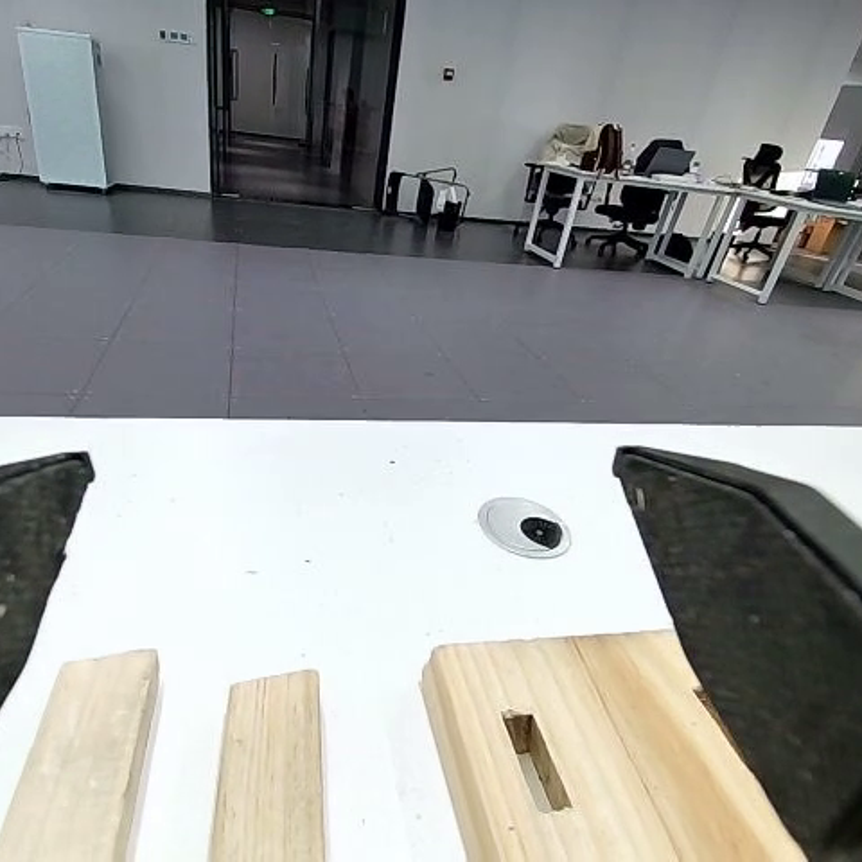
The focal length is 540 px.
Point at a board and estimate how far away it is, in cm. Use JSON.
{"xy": [270, 791], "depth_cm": 19.4}
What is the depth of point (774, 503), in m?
0.064
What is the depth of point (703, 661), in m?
0.075
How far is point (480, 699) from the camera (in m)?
0.227
